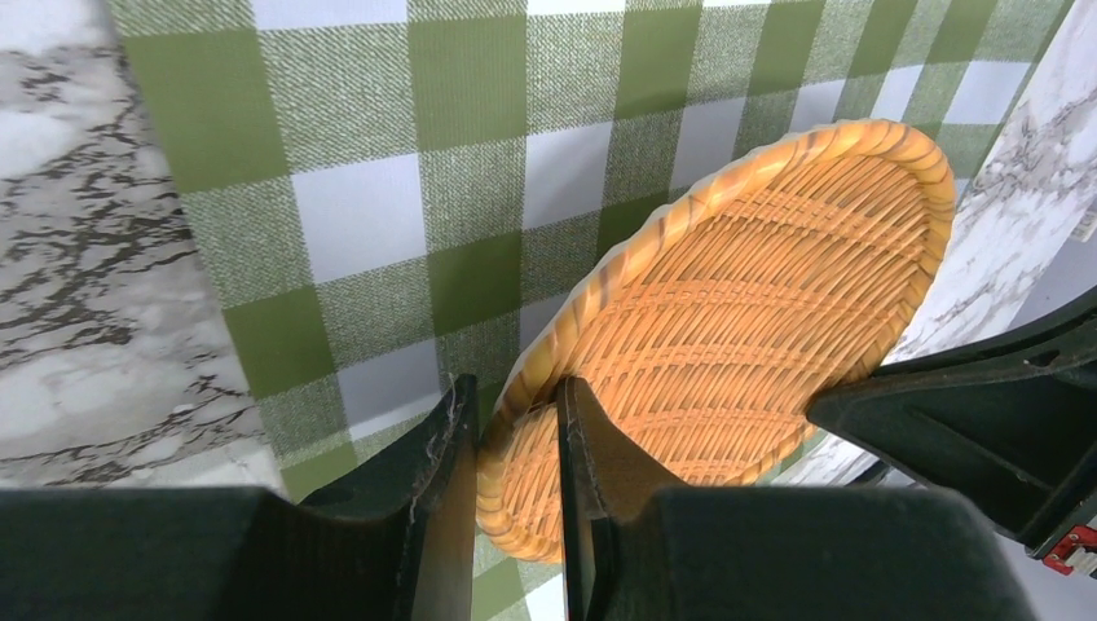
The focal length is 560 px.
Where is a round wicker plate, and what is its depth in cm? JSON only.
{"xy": [740, 309], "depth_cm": 18.4}
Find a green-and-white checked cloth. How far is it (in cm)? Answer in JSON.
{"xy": [424, 148], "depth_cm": 11.7}
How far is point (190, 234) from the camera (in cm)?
10.1
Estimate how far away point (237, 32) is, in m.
0.089
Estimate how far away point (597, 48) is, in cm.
12.7
